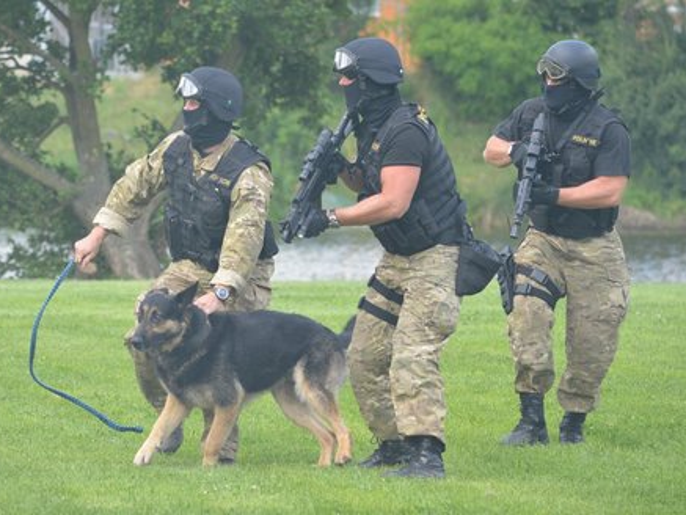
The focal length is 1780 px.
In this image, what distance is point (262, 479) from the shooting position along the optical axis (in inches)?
393

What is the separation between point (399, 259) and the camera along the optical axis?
1031cm

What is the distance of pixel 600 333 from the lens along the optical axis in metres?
11.7

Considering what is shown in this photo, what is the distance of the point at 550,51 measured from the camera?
11573 millimetres

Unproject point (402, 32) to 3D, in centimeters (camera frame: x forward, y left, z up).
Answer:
(7572, -253, 957)

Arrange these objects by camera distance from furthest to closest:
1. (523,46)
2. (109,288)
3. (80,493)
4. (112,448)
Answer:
(523,46) → (109,288) → (112,448) → (80,493)

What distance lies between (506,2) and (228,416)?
63.6m

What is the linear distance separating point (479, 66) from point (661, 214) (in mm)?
15622

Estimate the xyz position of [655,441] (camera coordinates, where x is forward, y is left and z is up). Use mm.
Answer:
(12157, -2121, -1253)

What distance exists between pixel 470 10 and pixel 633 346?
58292 millimetres

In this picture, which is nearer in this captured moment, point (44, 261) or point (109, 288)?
point (109, 288)

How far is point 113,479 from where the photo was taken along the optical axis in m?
9.98

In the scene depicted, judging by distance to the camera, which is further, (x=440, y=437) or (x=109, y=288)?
(x=109, y=288)

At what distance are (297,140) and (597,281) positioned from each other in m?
49.4

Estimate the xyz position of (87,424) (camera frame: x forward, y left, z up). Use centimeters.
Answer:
(1252, 180, -118)

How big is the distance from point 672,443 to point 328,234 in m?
38.6

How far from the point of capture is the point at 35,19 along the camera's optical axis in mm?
36183

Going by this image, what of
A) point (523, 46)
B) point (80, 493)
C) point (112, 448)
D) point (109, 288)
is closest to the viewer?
point (80, 493)

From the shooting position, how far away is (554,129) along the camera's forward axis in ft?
38.1

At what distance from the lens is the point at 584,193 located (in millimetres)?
11203

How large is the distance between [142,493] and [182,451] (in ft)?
7.11

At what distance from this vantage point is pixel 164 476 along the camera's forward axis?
10.1 meters

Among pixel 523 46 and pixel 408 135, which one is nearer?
pixel 408 135
